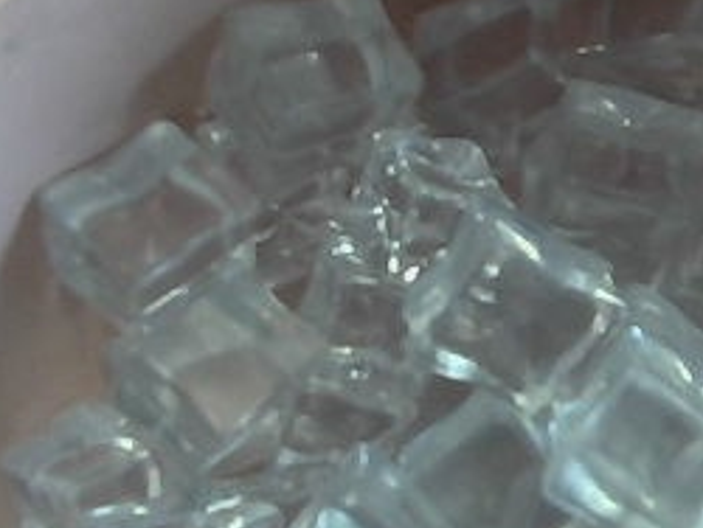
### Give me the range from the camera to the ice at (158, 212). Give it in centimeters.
Roughly 19.3 centimeters from the viewpoint.

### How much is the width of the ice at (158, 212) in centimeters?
Around 2.9 centimeters across.

